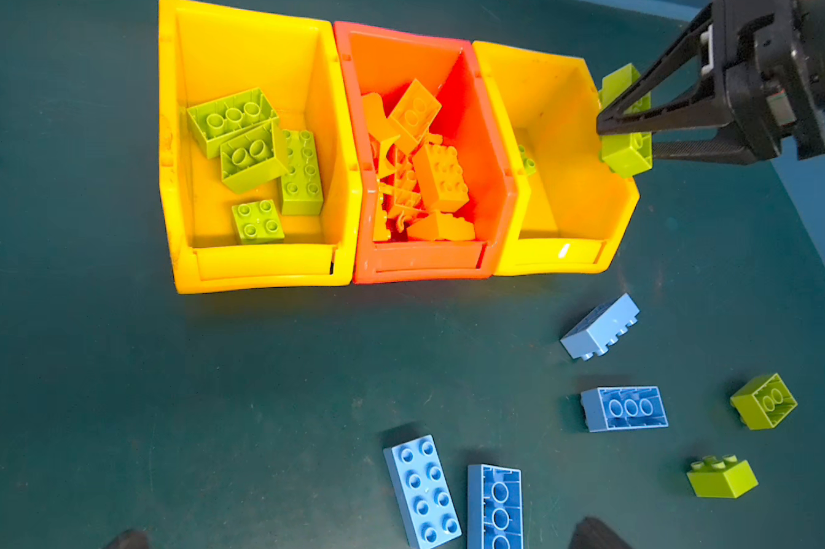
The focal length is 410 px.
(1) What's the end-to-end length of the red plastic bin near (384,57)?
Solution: 179 mm.
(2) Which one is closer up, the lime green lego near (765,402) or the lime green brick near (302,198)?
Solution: The lime green brick.
